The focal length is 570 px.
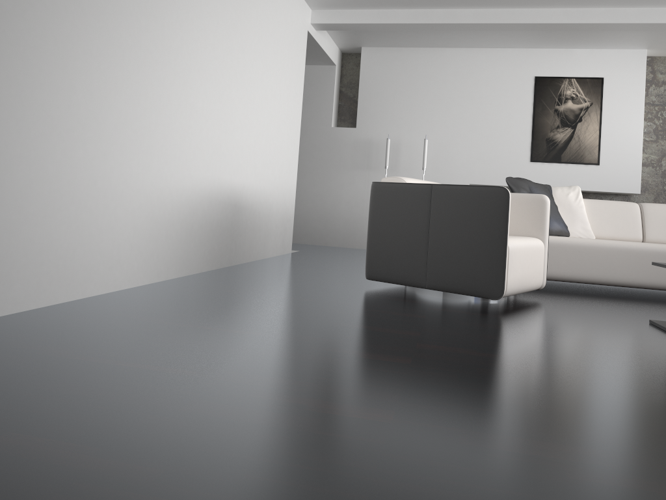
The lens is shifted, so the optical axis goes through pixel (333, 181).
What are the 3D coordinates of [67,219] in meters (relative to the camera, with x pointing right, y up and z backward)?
(-1.12, -0.16, -2.42)

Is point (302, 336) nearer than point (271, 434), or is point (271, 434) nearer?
point (271, 434)

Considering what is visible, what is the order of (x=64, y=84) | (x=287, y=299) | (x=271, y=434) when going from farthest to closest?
1. (x=287, y=299)
2. (x=64, y=84)
3. (x=271, y=434)

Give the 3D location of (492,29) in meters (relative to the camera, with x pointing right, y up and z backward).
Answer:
(1.58, 1.51, -5.71)

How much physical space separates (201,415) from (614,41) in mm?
6338

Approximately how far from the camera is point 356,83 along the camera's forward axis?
292 inches

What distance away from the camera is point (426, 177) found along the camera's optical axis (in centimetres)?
688

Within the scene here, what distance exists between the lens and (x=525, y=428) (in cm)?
133

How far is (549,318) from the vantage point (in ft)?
9.52

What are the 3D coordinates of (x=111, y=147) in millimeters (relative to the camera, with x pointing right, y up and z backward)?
(-1040, 158, -2689)

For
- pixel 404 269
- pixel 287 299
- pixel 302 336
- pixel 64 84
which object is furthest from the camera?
pixel 404 269

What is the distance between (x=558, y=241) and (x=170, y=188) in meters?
2.79

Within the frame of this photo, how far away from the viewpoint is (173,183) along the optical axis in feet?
10.8

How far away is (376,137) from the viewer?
7041 mm

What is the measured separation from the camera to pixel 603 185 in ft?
21.2

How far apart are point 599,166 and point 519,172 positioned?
87 cm

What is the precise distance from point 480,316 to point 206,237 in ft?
6.06

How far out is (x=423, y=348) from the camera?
2.05 meters

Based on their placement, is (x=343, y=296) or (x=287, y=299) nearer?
(x=287, y=299)

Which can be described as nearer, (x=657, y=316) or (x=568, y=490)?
(x=568, y=490)

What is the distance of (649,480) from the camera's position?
1.10 metres

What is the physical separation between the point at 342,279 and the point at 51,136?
2152mm

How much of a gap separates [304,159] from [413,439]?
6080 millimetres
